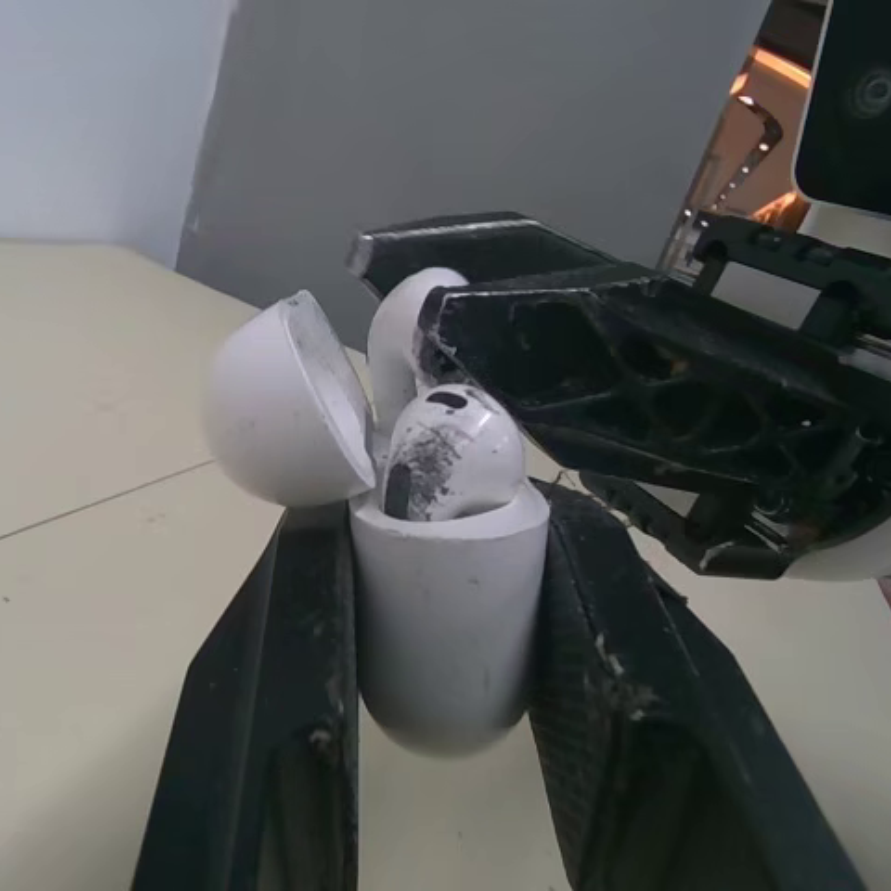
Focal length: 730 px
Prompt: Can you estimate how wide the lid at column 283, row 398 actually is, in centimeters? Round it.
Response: about 2 cm

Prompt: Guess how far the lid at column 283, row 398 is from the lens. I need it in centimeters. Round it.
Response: about 7 cm

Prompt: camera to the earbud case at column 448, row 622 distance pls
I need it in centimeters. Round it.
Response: about 7 cm

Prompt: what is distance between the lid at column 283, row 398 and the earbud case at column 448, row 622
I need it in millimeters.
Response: about 27 mm

